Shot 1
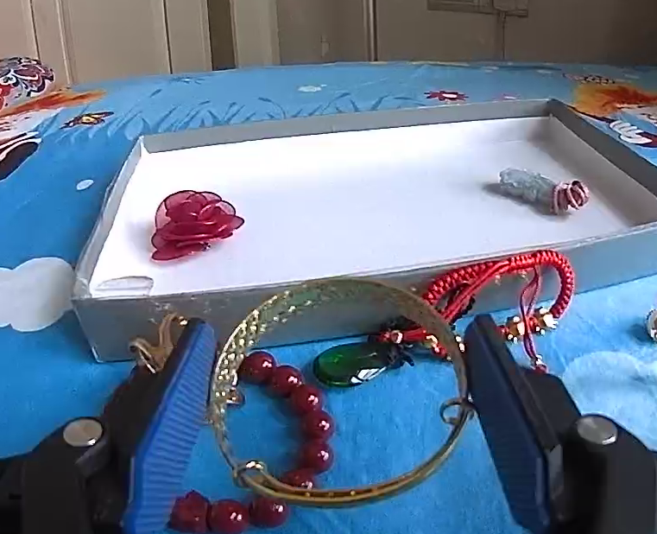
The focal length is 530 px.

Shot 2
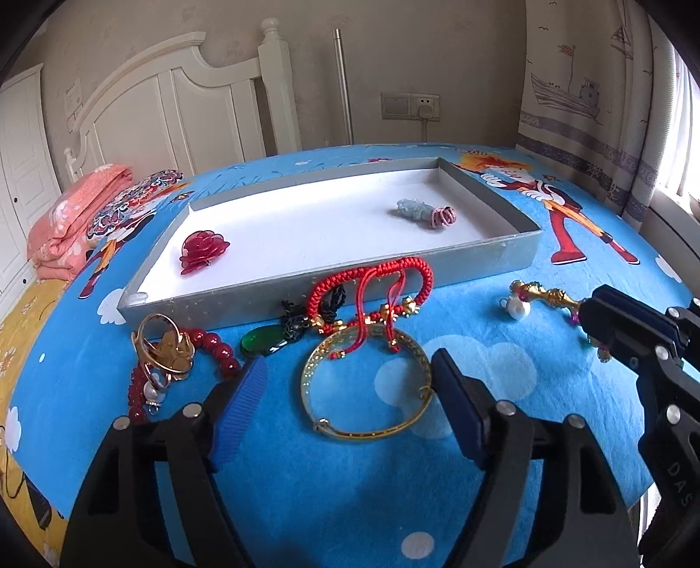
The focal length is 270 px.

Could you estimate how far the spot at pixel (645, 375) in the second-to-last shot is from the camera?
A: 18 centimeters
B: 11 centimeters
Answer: A
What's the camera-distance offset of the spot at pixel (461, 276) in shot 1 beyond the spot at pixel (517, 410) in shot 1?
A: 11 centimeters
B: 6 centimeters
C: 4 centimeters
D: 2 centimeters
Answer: A
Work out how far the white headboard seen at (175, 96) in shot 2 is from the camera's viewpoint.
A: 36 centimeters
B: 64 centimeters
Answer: B
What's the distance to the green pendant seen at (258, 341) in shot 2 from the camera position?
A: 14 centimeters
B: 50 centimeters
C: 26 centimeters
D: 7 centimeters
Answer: A
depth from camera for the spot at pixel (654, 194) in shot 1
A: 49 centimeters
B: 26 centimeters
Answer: B
